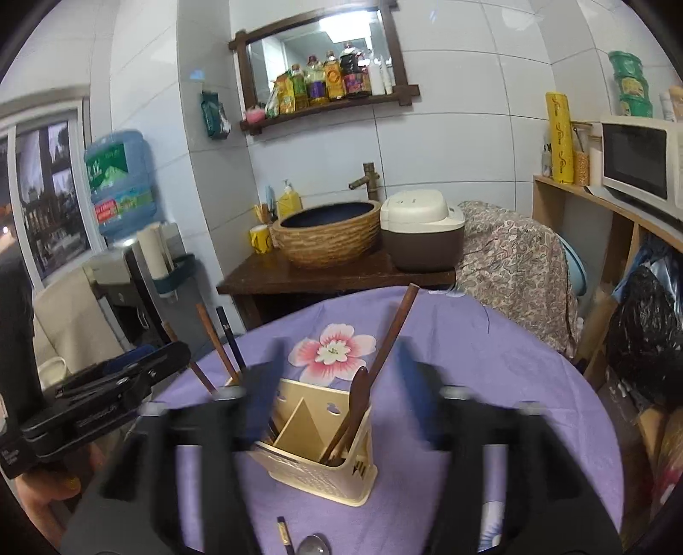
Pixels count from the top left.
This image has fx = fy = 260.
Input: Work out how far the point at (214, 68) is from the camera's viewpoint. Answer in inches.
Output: I'd estimate 30.0 in.
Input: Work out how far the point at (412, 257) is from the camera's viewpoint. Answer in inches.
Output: I'd estimate 26.4 in.
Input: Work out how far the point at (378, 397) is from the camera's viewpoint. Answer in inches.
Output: I'd estimate 14.3 in.
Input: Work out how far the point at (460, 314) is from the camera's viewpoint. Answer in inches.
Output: I'd estimate 19.1 in.
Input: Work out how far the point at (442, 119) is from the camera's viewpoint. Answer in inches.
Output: I'd estimate 34.5 in.
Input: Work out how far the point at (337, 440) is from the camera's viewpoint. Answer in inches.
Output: I'd estimate 8.0 in.
